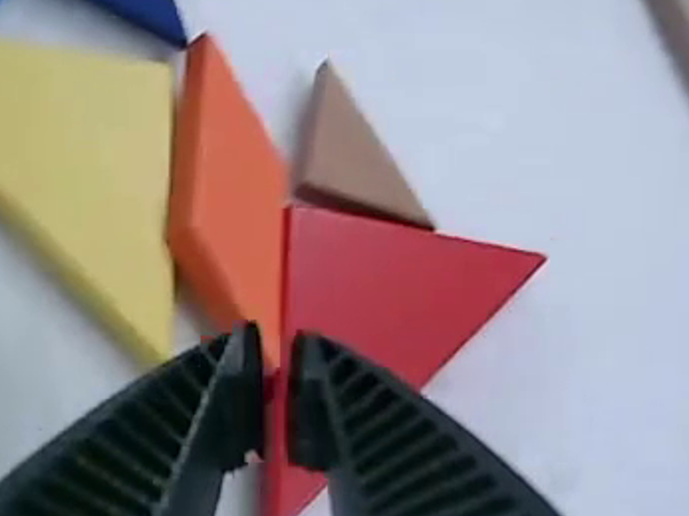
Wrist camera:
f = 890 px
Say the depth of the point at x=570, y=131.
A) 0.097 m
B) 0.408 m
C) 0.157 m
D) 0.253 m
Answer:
D
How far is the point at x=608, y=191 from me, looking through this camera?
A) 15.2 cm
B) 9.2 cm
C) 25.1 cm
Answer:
C
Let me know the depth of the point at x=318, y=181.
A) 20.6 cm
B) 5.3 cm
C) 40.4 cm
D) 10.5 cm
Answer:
A
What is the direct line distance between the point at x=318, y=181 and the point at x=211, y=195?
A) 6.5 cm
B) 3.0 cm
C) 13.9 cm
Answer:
B
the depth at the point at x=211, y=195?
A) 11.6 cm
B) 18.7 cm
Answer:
B
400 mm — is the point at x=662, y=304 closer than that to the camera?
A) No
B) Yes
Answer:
B
